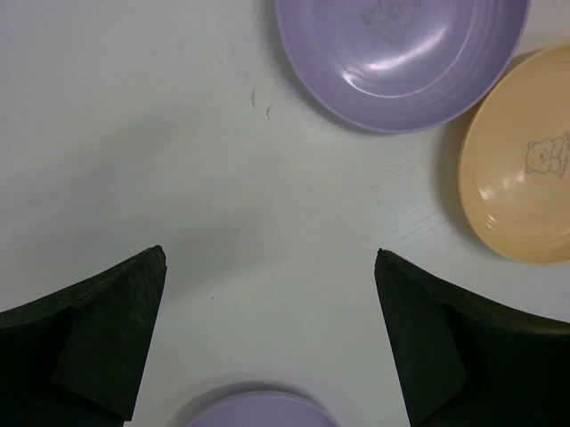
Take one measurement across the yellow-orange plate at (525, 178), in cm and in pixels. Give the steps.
Actual span ≈ 17.3 cm
Edge pixels: (513, 68), (513, 260)
Span in the image = 260 − 68 = 192 px
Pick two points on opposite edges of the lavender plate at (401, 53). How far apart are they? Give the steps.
Actual span ≈ 17.5 cm
Edge pixels: (292, 67), (506, 67)
Span in the image = 506 − 292 = 214 px
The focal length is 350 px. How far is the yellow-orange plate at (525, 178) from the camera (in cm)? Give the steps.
Distance = focal length × actual span / span in the image = 350 × 17.3 / 192 = 31.5 cm
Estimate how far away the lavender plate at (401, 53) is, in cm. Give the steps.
Distance = focal length × actual span / span in the image = 350 × 17.5 / 214 = 28.6 cm
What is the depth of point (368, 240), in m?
0.34
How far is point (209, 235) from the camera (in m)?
0.32
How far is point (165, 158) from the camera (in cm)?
30.0
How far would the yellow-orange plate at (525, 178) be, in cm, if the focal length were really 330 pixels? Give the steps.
Distance = focal length × actual span / span in the image = 330 × 17.3 / 192 = 29.7 cm
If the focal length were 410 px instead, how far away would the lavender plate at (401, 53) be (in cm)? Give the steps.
Distance = focal length × actual span / span in the image = 410 × 17.5 / 214 = 33.5 cm
